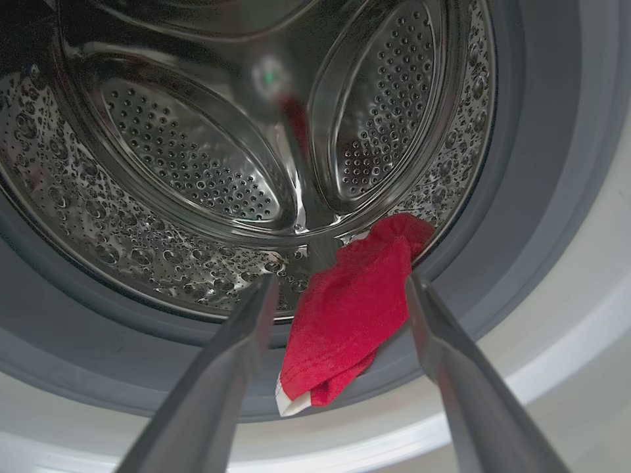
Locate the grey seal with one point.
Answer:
(518,217)

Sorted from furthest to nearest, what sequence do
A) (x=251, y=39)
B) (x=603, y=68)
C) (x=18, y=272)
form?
(x=251, y=39) → (x=18, y=272) → (x=603, y=68)

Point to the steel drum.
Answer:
(189, 151)

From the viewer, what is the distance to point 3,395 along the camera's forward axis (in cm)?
18.4

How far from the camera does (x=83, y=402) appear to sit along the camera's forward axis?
19.5 cm

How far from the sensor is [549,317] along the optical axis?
18.2 cm

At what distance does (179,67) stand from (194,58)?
0.02m

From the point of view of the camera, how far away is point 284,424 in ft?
0.75

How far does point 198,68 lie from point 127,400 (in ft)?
1.25

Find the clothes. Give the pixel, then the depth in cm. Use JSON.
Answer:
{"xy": [348, 309], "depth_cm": 22.3}

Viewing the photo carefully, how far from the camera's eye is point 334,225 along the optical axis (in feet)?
1.77

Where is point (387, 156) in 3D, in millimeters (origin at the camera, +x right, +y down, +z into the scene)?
(109, -121, 481)

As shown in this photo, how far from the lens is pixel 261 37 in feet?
1.28

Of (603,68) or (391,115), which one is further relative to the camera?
(391,115)

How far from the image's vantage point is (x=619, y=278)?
0.16 metres

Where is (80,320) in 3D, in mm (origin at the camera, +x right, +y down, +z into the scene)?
(-139, 50, 198)

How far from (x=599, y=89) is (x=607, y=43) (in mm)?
17

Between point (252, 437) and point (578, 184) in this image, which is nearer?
point (578, 184)

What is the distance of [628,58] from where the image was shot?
11.0 centimetres

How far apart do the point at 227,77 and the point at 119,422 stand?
385mm
